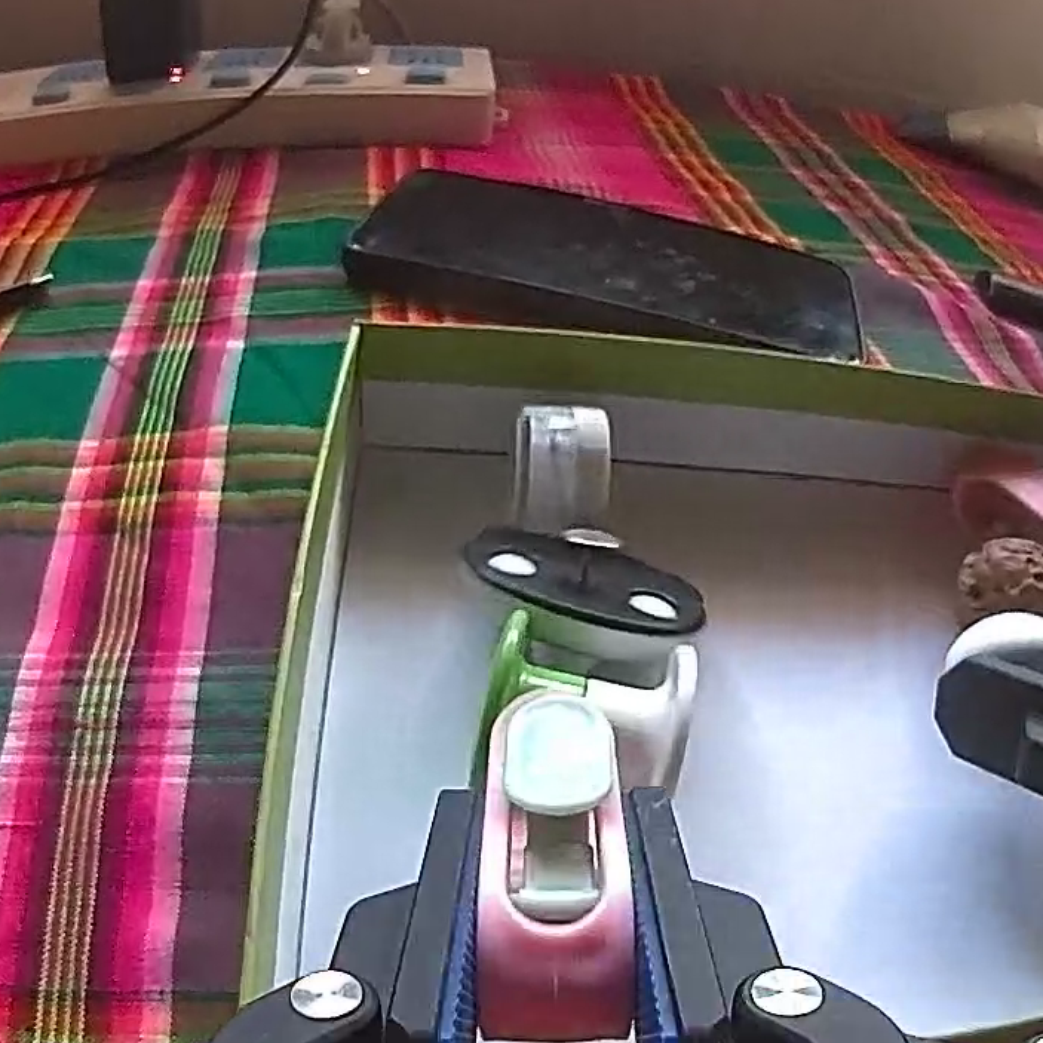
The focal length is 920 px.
<question>open gripper how much for the pink clip at 560,945?</question>
<answer>0.7 inches</answer>
